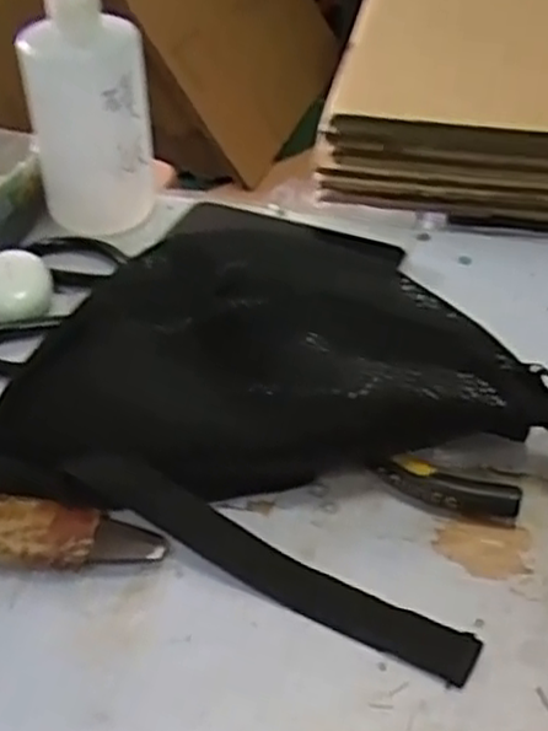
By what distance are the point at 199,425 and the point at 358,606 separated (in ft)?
0.36

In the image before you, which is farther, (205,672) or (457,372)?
(457,372)

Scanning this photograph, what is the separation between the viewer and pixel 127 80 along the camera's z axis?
0.57 m

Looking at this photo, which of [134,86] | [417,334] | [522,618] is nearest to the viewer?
[522,618]

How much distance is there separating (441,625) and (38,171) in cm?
43.2

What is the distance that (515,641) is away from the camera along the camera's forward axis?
37.3cm

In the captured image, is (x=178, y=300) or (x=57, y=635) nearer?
(x=57, y=635)

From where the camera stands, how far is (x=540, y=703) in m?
0.35

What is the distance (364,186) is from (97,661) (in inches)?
15.64

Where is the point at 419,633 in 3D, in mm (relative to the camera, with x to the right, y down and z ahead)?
(62, 115, 374)

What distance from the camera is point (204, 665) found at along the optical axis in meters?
0.37

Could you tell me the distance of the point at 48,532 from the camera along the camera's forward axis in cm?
39.7

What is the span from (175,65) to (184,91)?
0.264 feet

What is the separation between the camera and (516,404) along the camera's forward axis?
0.43 meters

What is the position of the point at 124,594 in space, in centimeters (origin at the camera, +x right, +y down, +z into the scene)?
(-6.8, 10.4, 39.2)

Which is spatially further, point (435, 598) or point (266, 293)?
point (266, 293)

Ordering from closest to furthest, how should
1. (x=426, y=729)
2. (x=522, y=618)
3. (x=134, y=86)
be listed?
(x=426, y=729) < (x=522, y=618) < (x=134, y=86)

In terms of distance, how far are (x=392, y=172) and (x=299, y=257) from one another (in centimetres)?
20.2

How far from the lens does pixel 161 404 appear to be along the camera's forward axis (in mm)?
426

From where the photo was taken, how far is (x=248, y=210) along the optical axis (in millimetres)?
626

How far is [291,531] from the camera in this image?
41.7 cm

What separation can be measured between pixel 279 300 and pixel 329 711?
19.0cm

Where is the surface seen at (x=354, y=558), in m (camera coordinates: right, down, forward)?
(0.037, 0.090, 0.405)
